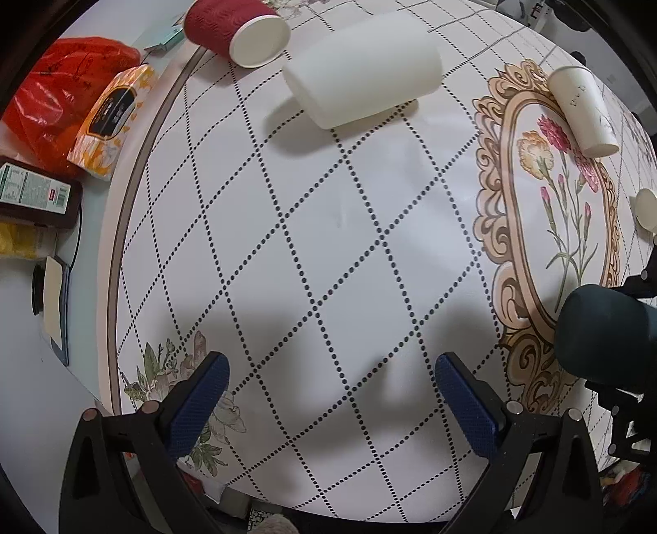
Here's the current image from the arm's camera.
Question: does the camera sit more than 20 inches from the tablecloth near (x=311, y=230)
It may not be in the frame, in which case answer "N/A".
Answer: no

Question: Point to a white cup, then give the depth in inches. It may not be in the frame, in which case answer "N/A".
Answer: (x=365, y=88), 7.3 inches

